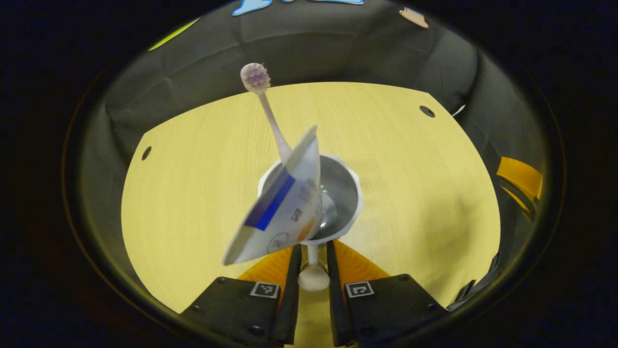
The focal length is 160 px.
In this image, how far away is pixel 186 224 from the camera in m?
0.202

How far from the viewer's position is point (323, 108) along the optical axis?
1.071 ft

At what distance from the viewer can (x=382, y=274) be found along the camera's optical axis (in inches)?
2.87

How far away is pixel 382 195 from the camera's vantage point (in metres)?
0.230

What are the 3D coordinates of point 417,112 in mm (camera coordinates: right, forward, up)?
(325, 336, 213)

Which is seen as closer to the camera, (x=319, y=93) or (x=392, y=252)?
(x=392, y=252)

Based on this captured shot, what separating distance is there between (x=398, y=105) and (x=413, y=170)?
24.7 centimetres

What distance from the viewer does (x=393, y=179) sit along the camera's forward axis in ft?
0.796

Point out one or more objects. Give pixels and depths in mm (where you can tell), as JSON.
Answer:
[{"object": "toothbrush", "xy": [267, 111]}, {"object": "white cup", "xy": [337, 194], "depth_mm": 157}, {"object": "toothpaste tube", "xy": [283, 208]}, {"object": "yellow desk", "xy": [411, 159], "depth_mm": 261}]

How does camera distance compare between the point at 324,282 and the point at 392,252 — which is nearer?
the point at 324,282

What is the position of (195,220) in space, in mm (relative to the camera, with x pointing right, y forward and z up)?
(-203, 208, -91)

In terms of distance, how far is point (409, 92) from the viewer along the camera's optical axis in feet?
1.309

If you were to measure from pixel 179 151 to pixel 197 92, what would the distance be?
0.235 metres

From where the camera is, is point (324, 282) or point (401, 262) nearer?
point (324, 282)

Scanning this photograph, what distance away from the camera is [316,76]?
367 mm

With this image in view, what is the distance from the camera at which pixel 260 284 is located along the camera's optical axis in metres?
0.066

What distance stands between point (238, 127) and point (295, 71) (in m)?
0.251

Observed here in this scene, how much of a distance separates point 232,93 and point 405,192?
0.548 m
